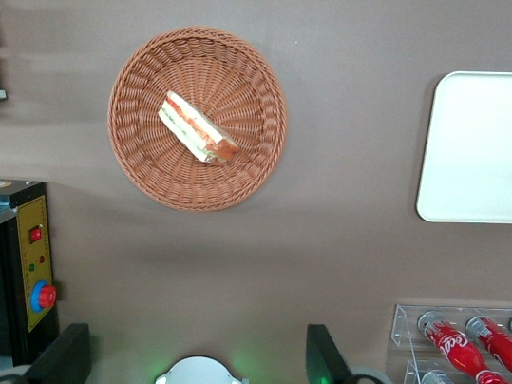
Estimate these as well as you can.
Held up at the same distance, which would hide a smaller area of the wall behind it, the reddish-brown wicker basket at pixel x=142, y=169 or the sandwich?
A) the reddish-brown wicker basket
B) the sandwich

B

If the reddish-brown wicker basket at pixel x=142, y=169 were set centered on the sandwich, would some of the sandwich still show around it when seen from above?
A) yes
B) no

B

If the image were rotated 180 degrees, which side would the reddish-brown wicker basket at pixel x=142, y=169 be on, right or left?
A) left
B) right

B

